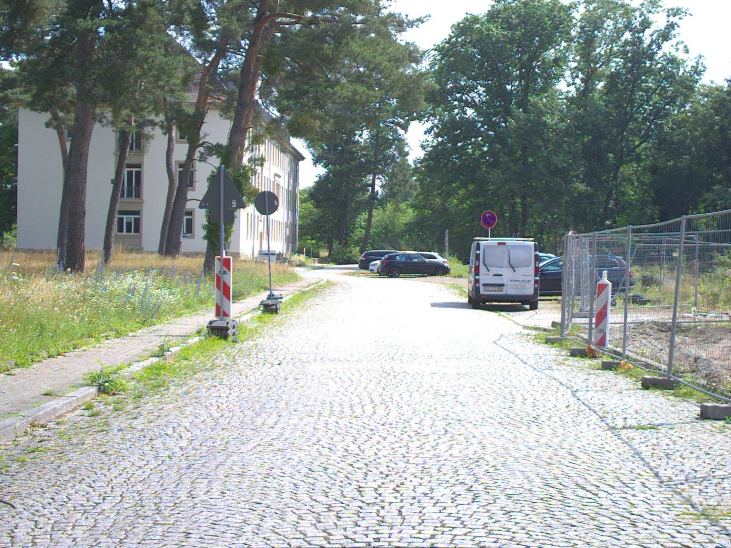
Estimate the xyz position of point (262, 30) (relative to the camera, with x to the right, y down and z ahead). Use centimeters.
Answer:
(-461, -1079, 6986)

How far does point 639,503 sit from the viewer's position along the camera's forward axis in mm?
9438

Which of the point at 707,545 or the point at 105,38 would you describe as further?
the point at 105,38

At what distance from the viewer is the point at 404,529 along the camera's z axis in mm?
8349

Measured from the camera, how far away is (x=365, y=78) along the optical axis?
185 ft

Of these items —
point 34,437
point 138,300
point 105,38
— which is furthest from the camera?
point 105,38

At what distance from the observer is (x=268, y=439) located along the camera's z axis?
1239 cm

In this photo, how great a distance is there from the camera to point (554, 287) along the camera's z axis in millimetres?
51234

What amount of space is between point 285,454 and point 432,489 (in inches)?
75.7

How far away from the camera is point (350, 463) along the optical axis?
1093 centimetres

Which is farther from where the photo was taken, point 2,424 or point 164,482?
point 2,424

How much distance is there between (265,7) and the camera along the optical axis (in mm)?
69151

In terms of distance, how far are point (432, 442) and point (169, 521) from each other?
4004 millimetres

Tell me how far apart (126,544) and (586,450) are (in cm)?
499

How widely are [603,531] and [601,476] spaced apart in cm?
210

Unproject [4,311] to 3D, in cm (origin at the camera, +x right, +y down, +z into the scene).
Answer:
(-458, 47, 1990)

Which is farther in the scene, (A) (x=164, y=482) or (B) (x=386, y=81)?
(B) (x=386, y=81)

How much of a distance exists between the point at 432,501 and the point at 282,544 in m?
1.54

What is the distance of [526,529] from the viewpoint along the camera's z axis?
8.35 meters

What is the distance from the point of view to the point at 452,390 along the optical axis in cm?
1693

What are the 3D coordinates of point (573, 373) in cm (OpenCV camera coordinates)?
(272, 129, 2046)

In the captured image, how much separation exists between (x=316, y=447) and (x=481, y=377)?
7.29 meters

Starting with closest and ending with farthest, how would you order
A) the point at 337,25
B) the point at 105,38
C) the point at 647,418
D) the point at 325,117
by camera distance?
the point at 647,418, the point at 105,38, the point at 325,117, the point at 337,25
